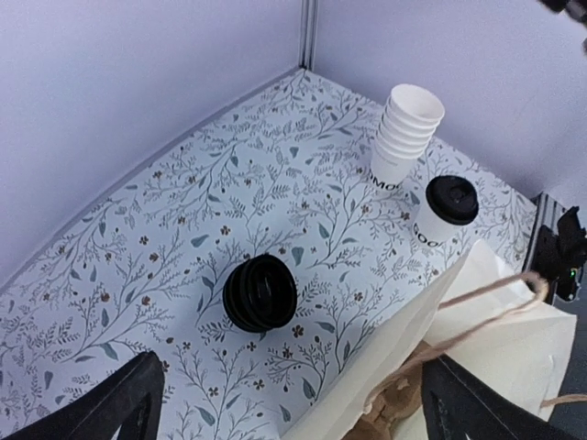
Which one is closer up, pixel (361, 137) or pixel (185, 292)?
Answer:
pixel (185, 292)
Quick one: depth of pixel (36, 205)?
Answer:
42.9 cm
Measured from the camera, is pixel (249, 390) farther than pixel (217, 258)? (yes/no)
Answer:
no
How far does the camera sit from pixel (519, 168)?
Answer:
61.2 cm
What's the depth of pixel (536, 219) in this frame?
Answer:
54.8 cm
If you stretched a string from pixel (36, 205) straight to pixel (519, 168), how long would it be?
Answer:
102.7 cm
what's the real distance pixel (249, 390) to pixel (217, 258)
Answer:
20.4 cm
